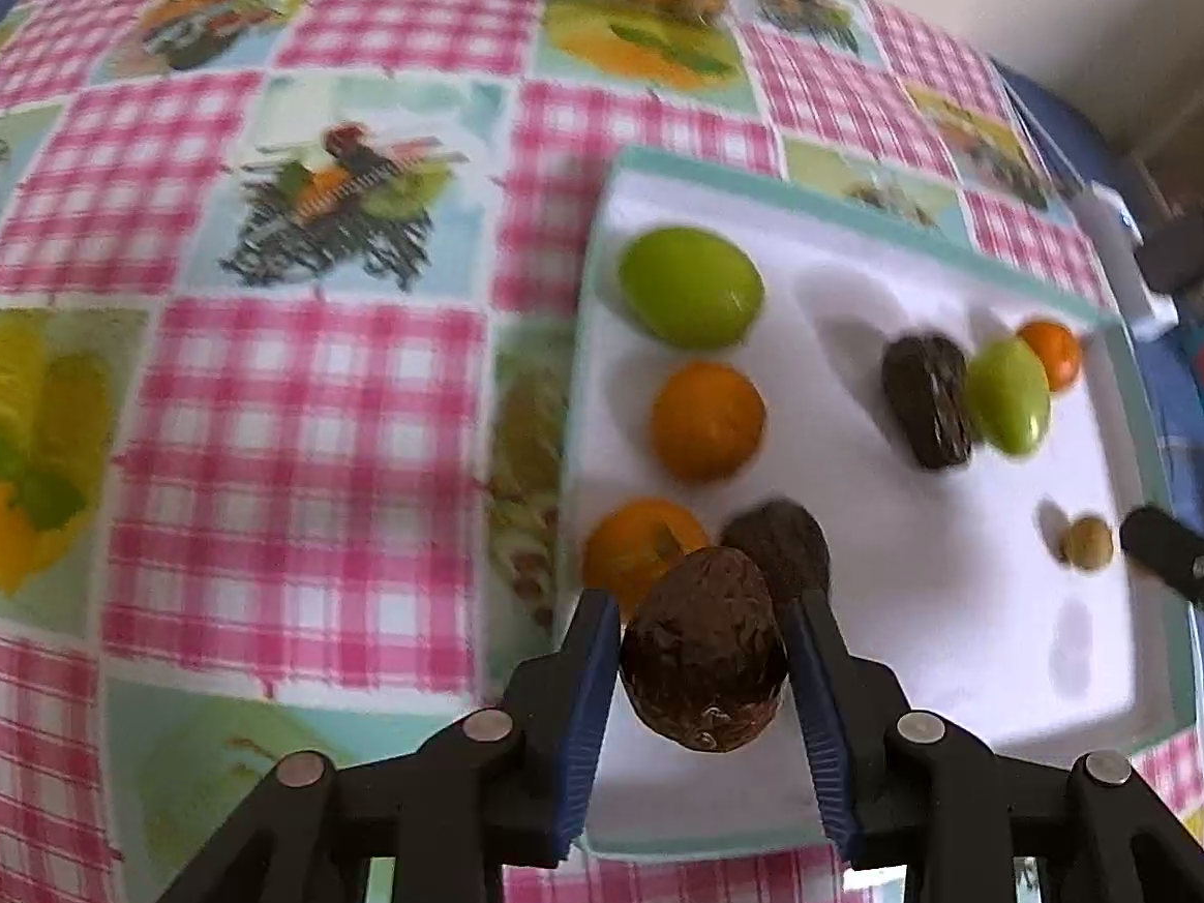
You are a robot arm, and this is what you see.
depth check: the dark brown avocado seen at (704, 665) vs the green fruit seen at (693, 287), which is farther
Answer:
the green fruit
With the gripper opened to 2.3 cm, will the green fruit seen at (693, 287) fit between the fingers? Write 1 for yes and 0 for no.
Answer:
0
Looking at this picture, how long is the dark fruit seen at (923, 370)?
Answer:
5.1 cm
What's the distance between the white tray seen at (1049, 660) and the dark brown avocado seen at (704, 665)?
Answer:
20.2 cm
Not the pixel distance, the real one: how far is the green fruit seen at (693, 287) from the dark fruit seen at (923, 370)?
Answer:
9.2 cm
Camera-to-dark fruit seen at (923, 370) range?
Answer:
22.4 cm
